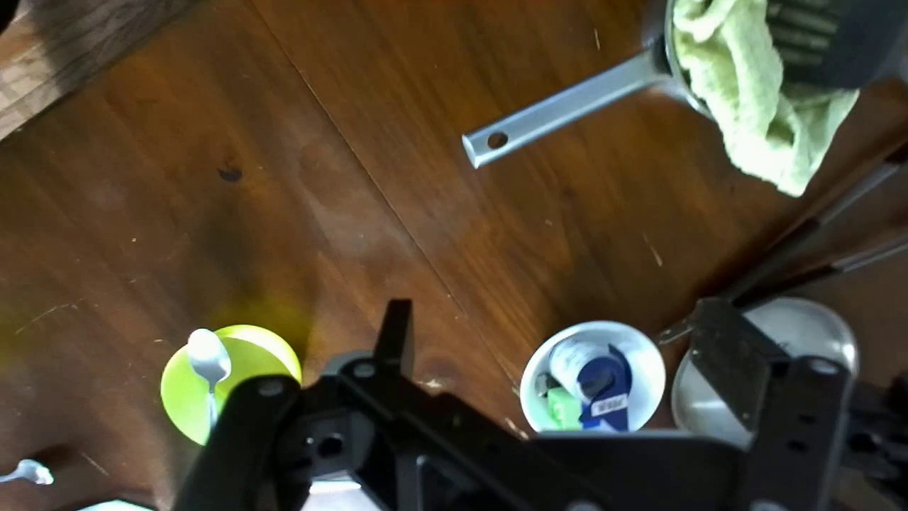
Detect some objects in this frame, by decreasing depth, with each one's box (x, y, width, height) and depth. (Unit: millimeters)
white spoon: [0, 459, 54, 26], 514 mm
metal bowl: [671, 297, 187, 152], 507 mm
white bowl: [519, 321, 147, 111], 490 mm
lime green bowl: [160, 325, 141, 120], 484 mm
green plastic object: [546, 387, 36, 44], 481 mm
dark blue object: [577, 345, 55, 87], 462 mm
white spoon: [187, 329, 45, 105], 434 mm
metal saucepan: [462, 0, 249, 167], 356 mm
light green cloth: [673, 0, 185, 197], 344 mm

